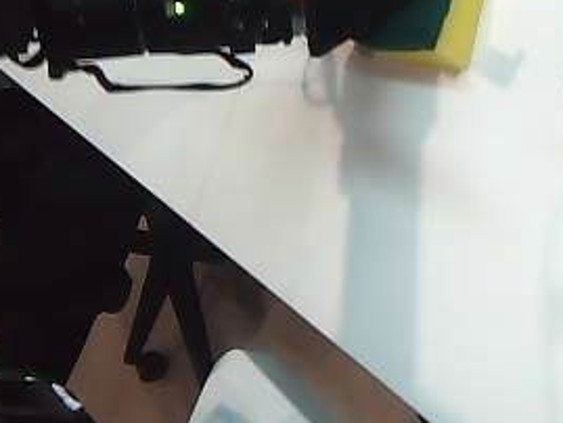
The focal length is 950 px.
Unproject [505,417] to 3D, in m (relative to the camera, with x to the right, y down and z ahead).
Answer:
(0.097, 0.090, 0.413)

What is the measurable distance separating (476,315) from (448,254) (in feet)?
0.12

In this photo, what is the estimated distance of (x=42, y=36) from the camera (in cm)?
47.4

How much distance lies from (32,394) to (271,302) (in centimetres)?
142.7

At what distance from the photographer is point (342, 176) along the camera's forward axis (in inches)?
21.76

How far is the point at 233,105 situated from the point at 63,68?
8.05 inches

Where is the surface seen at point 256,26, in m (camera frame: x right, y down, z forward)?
(-0.013, -0.092, 0.477)

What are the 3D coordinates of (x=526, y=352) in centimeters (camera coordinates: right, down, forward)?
(10.6, 6.2, 40.9)

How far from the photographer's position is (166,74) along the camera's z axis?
78.8cm

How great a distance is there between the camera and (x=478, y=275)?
44.3 cm

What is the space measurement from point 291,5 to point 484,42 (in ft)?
0.32

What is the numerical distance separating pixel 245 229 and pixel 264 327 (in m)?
1.40

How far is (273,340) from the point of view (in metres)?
1.95

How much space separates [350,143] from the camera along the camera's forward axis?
551mm

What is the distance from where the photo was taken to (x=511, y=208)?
43.2 cm

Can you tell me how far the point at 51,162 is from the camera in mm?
1906

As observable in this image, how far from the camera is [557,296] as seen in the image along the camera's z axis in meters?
0.40

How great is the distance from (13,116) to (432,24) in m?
1.59
